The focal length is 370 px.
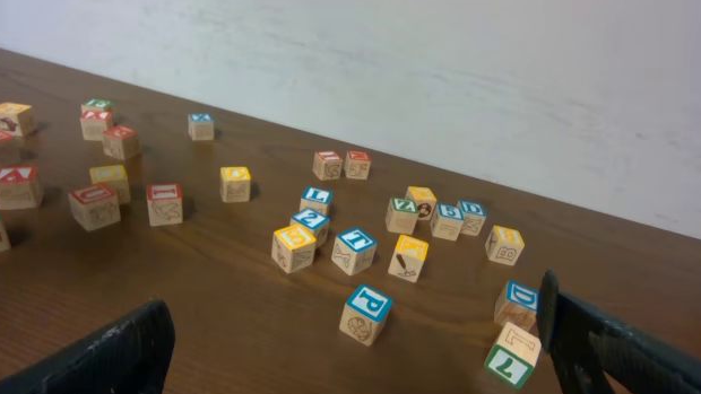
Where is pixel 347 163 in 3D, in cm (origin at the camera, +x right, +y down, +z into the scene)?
(-0.4, -4.7, 51.5)

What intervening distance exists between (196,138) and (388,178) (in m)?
0.287

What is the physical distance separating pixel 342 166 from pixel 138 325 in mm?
440

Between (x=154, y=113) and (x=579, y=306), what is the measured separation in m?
0.644

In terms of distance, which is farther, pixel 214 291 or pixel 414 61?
pixel 414 61

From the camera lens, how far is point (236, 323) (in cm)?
28.8

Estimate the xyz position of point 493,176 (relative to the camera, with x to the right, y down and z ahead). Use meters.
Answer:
(0.238, -0.034, 0.608)

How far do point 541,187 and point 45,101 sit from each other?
786mm

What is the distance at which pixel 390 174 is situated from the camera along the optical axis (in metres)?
0.563

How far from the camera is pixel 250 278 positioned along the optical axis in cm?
33.0

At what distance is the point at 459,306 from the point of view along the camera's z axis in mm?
351

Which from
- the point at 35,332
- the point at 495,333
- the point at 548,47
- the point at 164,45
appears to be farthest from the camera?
the point at 164,45

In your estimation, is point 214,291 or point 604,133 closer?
point 214,291

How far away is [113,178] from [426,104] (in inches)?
17.11

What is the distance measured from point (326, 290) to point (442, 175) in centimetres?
33.6

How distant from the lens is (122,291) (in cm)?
29.2

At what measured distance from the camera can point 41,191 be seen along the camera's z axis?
0.361 meters

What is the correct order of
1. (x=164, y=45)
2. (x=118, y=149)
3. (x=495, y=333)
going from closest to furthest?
1. (x=495, y=333)
2. (x=118, y=149)
3. (x=164, y=45)

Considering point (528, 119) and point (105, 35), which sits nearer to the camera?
point (528, 119)

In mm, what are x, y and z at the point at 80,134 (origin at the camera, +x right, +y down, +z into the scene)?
(-358, -83, 484)

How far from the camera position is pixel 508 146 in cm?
57.9

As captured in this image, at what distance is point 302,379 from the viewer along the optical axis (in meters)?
0.259

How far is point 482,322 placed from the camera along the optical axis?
340 mm
